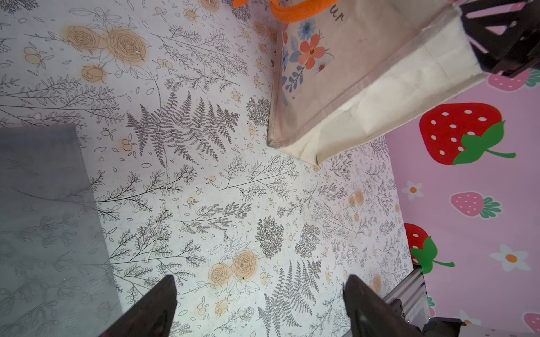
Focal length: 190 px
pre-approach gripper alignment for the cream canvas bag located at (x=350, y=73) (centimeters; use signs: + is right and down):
(10.6, -8.8)
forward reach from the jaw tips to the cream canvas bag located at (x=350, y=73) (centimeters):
19.4
